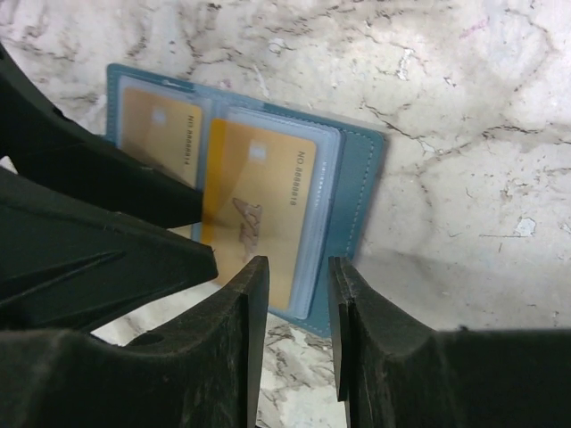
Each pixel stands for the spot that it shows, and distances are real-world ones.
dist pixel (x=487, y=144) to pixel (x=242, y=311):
0.111 m.
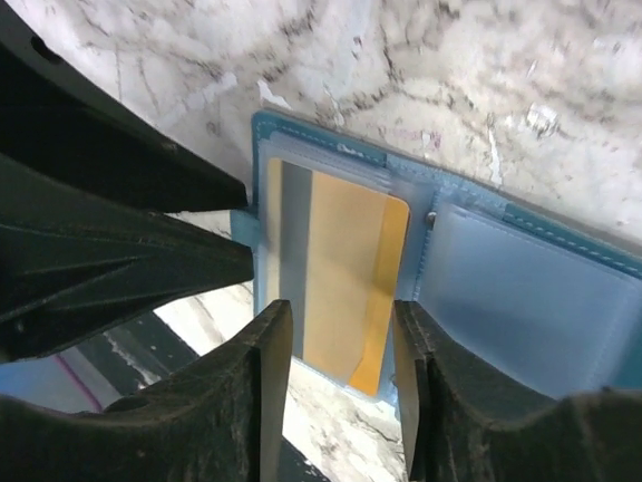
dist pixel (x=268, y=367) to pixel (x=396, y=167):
0.076 m.
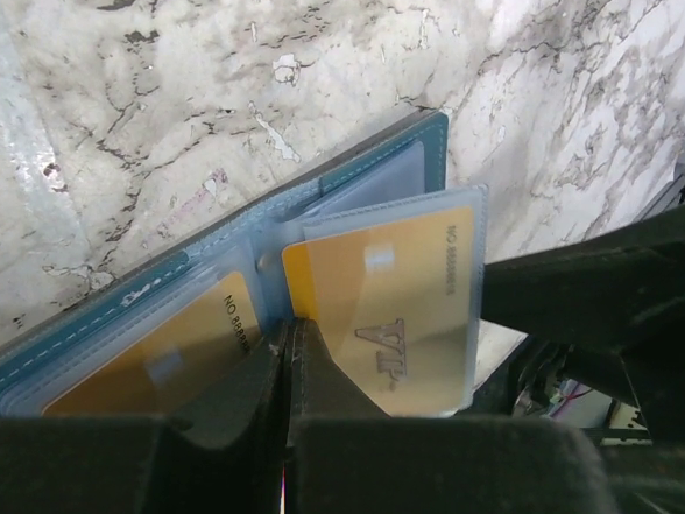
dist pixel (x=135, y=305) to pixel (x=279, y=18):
0.074 m.
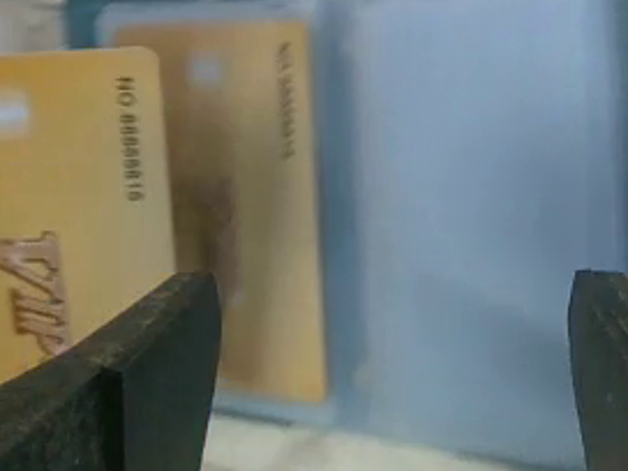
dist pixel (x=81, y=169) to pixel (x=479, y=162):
0.076 m.
